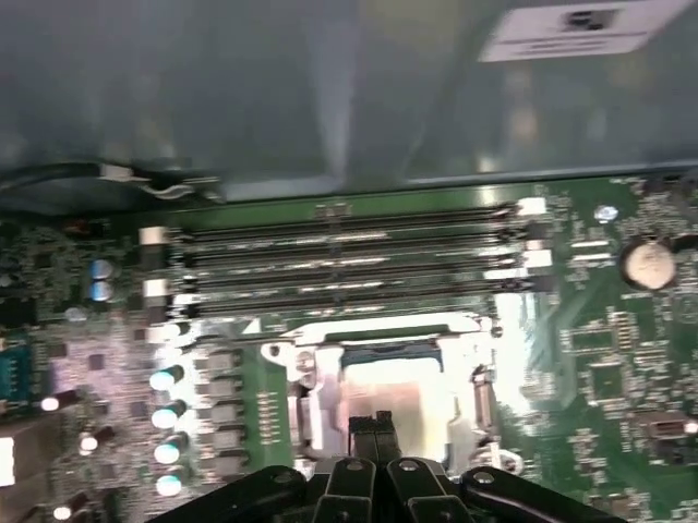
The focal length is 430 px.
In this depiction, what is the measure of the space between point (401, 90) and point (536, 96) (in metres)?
0.034

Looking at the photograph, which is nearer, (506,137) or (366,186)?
(506,137)

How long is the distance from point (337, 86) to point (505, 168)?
4.01 inches

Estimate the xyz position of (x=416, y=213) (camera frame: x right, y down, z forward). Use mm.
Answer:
(29, -22, 183)

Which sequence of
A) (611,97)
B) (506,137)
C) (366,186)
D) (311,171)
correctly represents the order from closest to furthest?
(611,97) → (506,137) → (311,171) → (366,186)

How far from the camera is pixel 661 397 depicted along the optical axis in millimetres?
183

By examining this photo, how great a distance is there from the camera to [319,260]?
0.181 m

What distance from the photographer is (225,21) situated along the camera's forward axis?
0.068 meters

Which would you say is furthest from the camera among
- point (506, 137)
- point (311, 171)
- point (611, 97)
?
point (311, 171)

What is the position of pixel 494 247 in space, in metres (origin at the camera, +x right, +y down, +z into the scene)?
(0.062, -0.008, 0.181)

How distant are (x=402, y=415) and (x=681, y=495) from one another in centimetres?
12.5

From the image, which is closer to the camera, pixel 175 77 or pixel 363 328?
pixel 175 77

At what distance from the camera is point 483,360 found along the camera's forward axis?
177 millimetres

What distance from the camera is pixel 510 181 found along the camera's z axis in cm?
18.5

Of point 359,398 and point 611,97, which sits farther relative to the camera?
point 359,398

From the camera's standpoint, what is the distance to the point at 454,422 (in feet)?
0.569

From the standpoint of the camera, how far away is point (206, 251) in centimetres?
17.9

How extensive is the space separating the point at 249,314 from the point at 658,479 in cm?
18.6

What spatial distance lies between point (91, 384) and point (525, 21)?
0.640ft

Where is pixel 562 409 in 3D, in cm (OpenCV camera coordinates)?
(9.1, 6.1, 18.2)

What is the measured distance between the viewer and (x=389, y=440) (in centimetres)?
13.6

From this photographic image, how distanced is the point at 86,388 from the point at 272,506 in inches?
4.84

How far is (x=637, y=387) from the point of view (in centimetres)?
18.3
